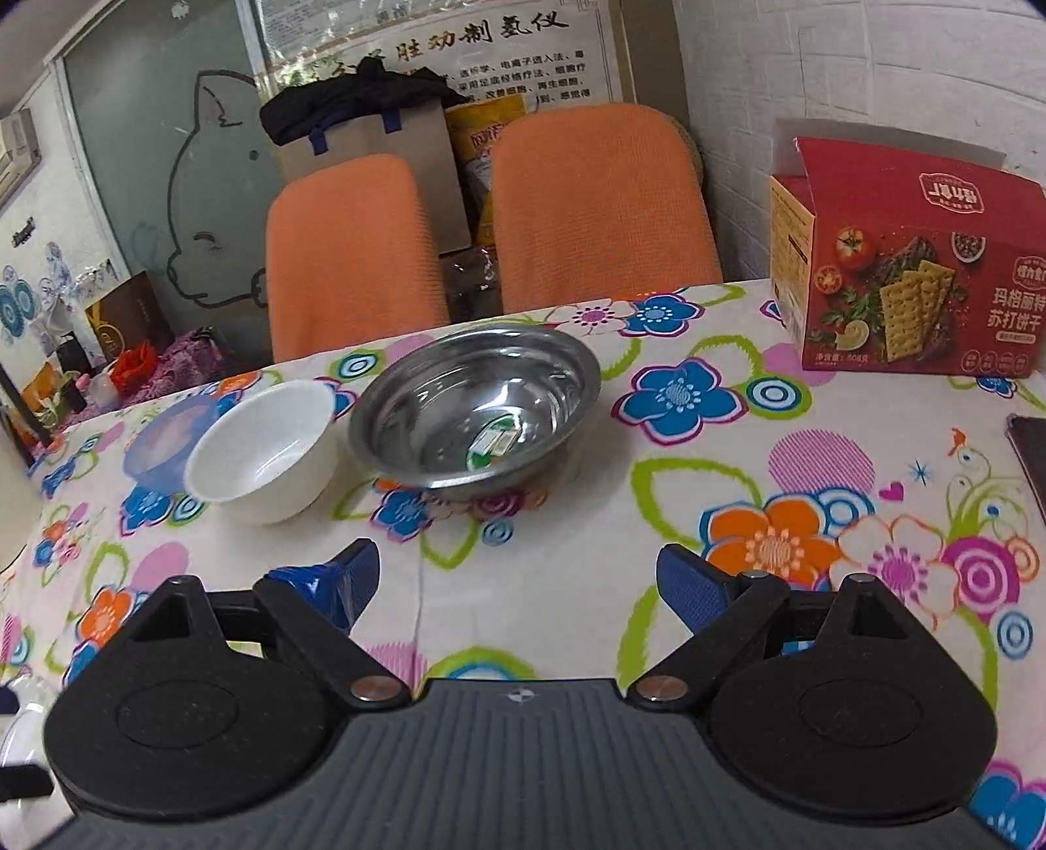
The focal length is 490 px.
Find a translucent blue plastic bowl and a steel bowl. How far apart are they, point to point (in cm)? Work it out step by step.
Translucent blue plastic bowl: at (165, 432), depth ≈ 35.4 cm
Steel bowl: at (466, 417), depth ≈ 31.1 cm
Offset in the image plane ≈ 28.7 cm
Depth offset = 35.4 - 31.1 = 4.3 cm
Straight-line distance = sqrt(offset in the image plane^2 + depth offset^2) = sqrt(28.7^2 + 4.3^2) = 29.0 cm
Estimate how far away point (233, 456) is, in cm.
31.3
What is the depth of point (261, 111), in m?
0.923
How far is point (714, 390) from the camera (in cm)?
30.6
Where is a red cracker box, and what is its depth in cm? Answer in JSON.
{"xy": [909, 261], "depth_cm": 22.6}
